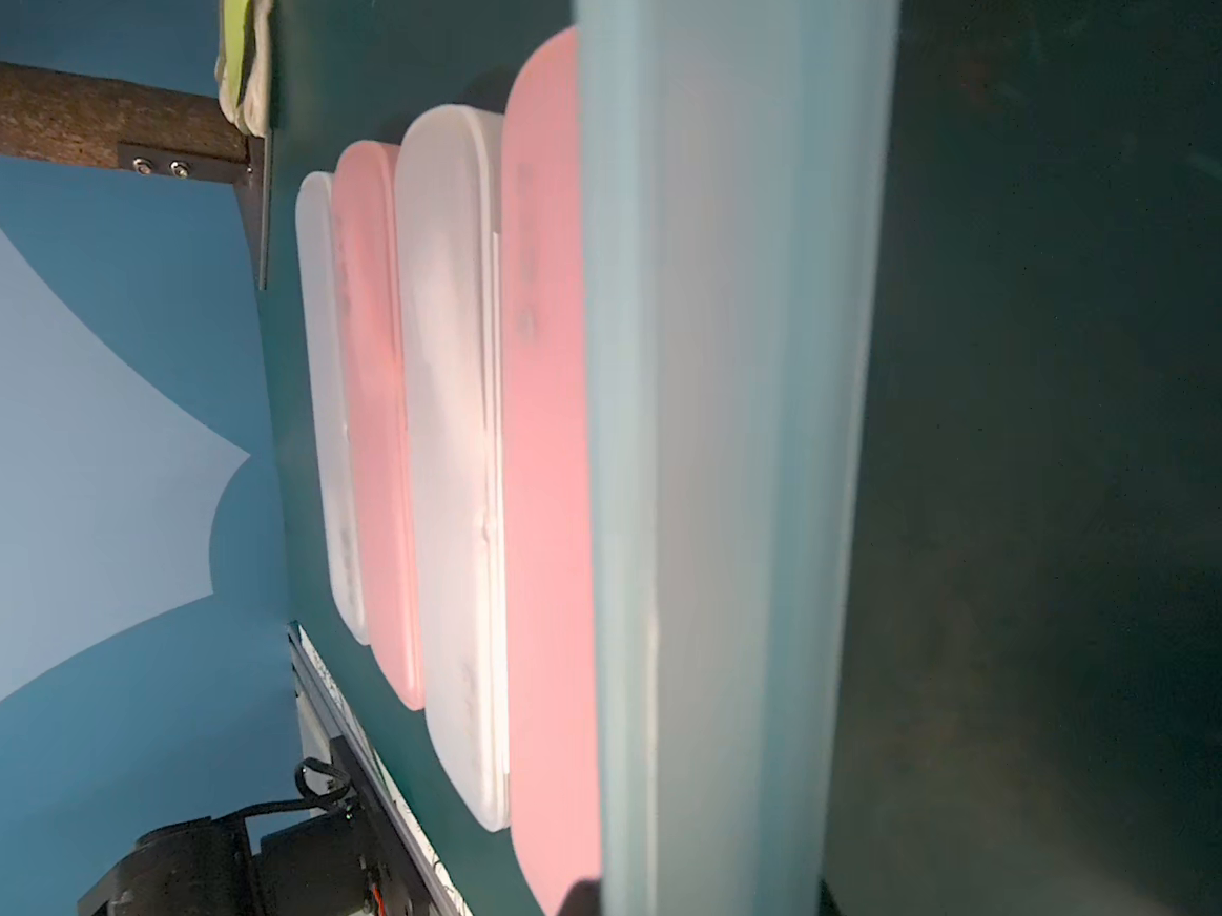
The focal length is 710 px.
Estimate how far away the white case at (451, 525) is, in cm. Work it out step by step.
Actual size ≈ 20.8 cm
Opposite edges: (447, 106), (455, 785)
Apparent size = √((455 - 447)² + (785 - 106)²) = 679 px
Depth = focal length · actual size / apparent size = 710 · 20.8 / 679 = 21.7 cm
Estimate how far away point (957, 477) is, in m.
0.105
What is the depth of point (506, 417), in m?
0.185
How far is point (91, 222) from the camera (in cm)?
56.2
